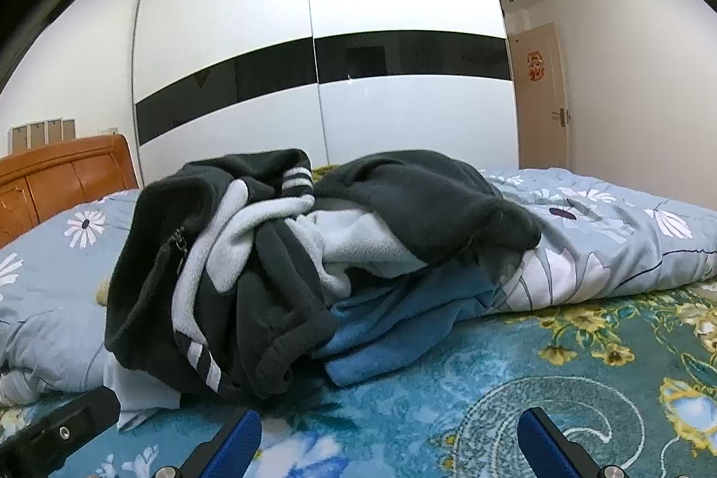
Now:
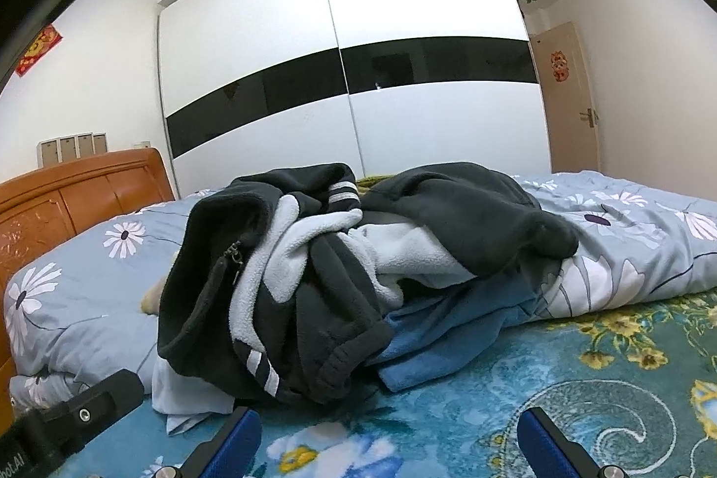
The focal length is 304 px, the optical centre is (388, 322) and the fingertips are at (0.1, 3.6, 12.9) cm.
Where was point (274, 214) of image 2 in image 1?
[221, 199]
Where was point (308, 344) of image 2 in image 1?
[247, 335]
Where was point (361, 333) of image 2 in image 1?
[302, 324]
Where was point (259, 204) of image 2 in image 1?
[203, 188]
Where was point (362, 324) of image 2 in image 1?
[302, 315]
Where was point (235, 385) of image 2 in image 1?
[179, 378]
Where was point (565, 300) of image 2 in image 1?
[525, 293]
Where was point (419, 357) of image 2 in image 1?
[367, 350]
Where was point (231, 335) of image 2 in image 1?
[172, 326]
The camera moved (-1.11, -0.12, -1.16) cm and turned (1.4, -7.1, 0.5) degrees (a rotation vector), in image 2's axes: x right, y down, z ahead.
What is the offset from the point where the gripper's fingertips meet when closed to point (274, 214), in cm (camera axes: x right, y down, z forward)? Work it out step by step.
Match in image 1: (221, 199)
Lens distortion: too large to triangulate
Estimated depth ≈ 19.8 cm
Right of the camera ≈ -8.3 cm
Down from the camera ≈ -7.9 cm
Offset = (right, down, depth) - fingertips = (-8.3, -7.9, 19.8) - (0.1, 3.6, 12.9) = (-8.4, -11.5, 6.9) cm
Would the fingertips close on that exact spot? no
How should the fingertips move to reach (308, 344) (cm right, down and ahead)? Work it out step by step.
Match in image 1: (247, 335)
Lens distortion: too large to triangulate
Estimated depth ≈ 17.6 cm
Right of the camera = (x - centre x) · depth / focal length = (308 - 388) · 17.6 / 304 = -4.6 cm
Down from the camera = (y - centre y) · depth / focal length = (344 - 322) · 17.6 / 304 = 1.3 cm
Offset = (right, down, depth) - fingertips = (-4.6, 1.3, 17.6) - (0.1, 3.6, 12.9) = (-4.7, -2.3, 4.7) cm
Would the fingertips close on that exact spot? no
